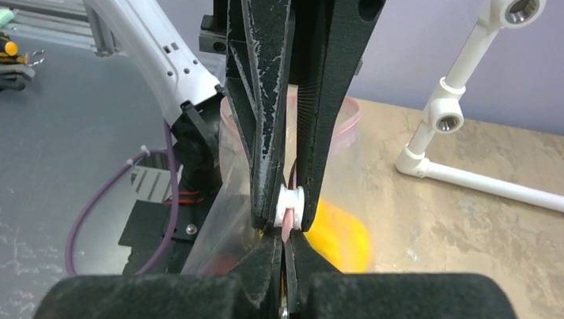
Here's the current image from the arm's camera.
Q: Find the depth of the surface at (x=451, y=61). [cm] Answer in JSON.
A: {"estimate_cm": 62.6}
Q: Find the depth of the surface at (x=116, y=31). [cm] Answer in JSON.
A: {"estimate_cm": 37.6}
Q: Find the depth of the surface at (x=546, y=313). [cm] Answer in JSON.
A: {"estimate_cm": 43.4}
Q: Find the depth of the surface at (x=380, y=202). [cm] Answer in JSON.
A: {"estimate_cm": 51.6}
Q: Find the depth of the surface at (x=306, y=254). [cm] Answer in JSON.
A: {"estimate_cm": 9.6}
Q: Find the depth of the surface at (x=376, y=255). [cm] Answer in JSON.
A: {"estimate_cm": 45.7}
